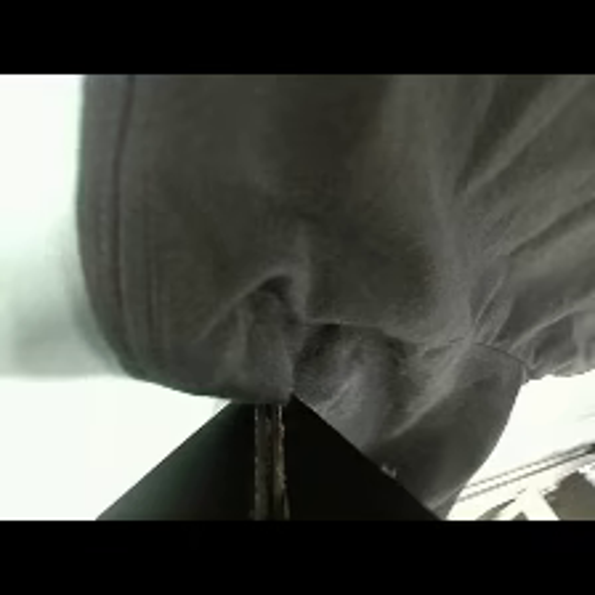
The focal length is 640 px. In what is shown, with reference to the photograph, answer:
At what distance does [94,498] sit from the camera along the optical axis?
0.167 m
